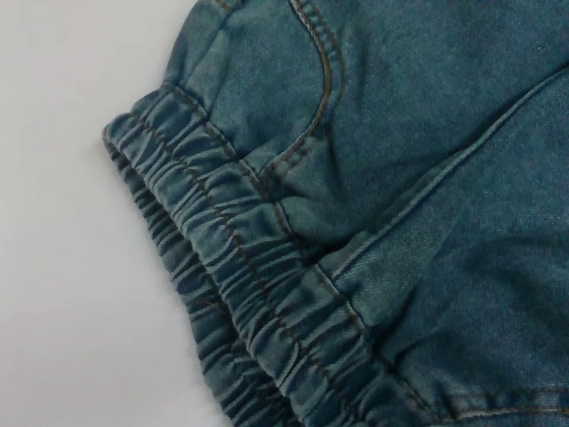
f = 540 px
est. distance the puckered waist seen at (232, 266) to pixel (90, 173): 92 mm
more remote of pixel (161, 29) and the puckered waist seen at (232, 266): Pixel (161, 29)
pixel (494, 383) to pixel (103, 28) straight line: 255 mm
proximity winner pixel (103, 28) vs pixel (455, 196): Pixel (455, 196)
